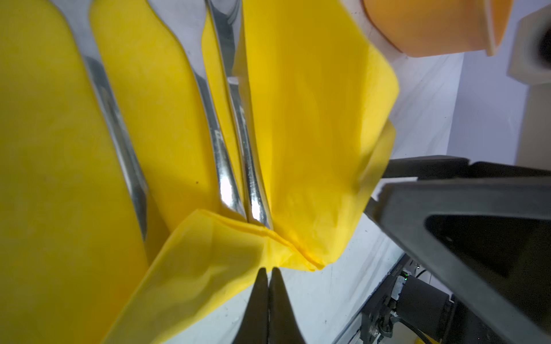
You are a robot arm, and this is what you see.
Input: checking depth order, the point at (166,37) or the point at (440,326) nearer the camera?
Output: The point at (166,37)
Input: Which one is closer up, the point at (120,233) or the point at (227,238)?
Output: The point at (120,233)
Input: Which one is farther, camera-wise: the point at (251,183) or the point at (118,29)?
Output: The point at (251,183)
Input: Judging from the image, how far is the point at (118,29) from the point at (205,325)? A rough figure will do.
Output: Approximately 13 cm
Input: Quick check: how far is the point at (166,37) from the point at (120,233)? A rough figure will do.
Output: Approximately 7 cm
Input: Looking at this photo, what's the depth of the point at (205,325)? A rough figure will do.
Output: Approximately 10 cm
